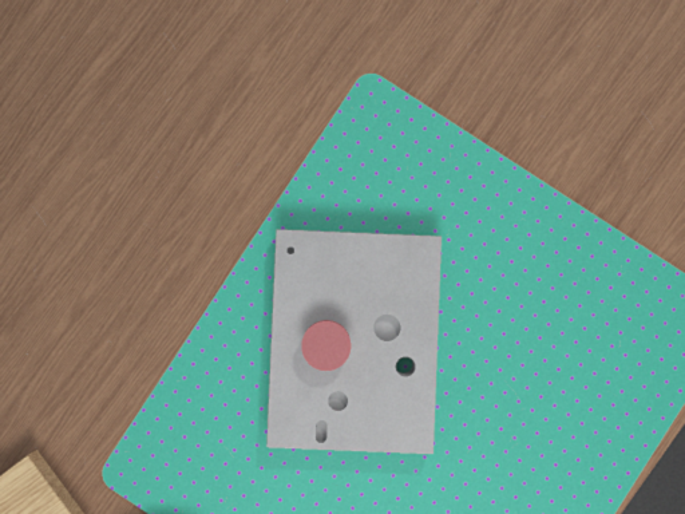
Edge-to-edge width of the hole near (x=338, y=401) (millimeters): 19
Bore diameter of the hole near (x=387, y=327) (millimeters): 25
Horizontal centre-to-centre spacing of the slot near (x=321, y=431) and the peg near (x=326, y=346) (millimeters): 82
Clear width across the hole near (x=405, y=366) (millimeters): 19
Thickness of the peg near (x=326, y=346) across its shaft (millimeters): 46
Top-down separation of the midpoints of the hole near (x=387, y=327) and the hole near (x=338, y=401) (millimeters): 83
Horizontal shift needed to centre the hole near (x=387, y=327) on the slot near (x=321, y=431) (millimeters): 115
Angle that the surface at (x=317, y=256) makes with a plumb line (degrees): 90
